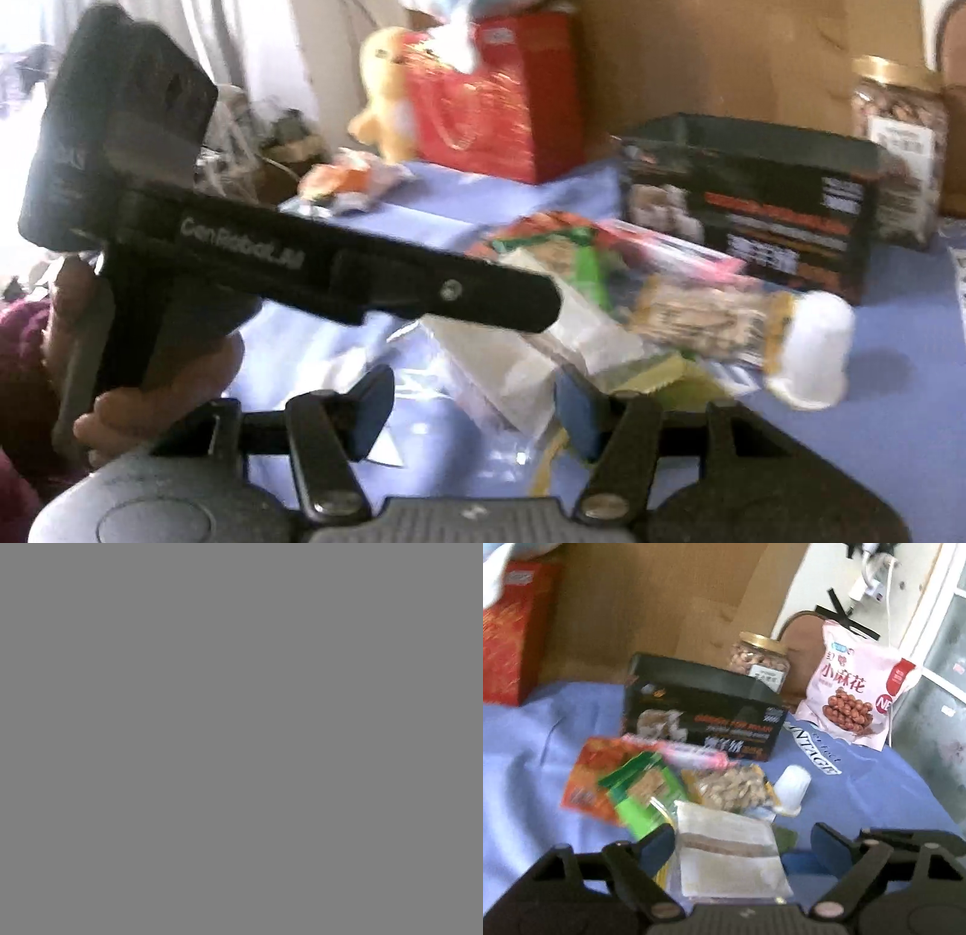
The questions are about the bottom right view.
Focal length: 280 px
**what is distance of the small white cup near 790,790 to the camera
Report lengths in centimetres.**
28 cm

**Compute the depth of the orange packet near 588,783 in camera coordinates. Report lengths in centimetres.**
20 cm

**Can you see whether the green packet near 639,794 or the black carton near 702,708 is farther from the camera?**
the black carton

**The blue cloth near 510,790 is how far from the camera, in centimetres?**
18 cm

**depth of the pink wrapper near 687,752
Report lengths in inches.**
12 in

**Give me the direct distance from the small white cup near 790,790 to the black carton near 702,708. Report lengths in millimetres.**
131 mm

